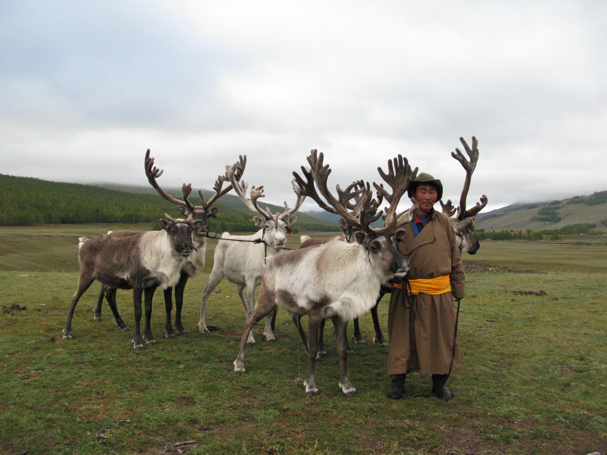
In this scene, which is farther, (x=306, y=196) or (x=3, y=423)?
(x=306, y=196)

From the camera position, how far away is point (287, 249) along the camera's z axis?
343 inches

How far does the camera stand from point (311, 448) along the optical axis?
13.9 ft

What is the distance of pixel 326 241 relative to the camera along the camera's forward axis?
30.7 ft

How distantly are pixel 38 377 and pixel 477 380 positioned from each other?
23.7 ft

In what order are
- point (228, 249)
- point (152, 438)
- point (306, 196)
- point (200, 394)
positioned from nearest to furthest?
point (152, 438)
point (200, 394)
point (306, 196)
point (228, 249)

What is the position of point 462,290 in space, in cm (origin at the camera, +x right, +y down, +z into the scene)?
(254, 100, 593)

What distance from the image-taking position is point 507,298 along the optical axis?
13172 millimetres

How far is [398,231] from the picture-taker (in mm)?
5766

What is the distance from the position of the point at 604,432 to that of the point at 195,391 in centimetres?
551

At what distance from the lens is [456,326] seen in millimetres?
5477

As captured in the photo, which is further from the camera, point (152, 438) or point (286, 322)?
point (286, 322)

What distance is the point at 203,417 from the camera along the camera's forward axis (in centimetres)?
495

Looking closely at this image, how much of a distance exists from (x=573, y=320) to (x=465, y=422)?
7037 mm

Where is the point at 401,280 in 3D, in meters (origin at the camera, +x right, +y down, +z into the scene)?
(1.54, 0.84, 5.86)

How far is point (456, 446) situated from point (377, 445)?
932mm

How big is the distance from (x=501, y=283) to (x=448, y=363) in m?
13.2

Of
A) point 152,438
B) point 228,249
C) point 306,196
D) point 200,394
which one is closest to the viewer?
point 152,438

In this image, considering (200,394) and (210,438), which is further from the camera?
(200,394)

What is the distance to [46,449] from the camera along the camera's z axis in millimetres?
4148

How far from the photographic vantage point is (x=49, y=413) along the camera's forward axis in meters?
4.86

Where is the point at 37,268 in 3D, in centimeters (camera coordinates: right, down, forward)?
(-2525, 387, 3531)

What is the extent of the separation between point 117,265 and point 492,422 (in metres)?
7.75
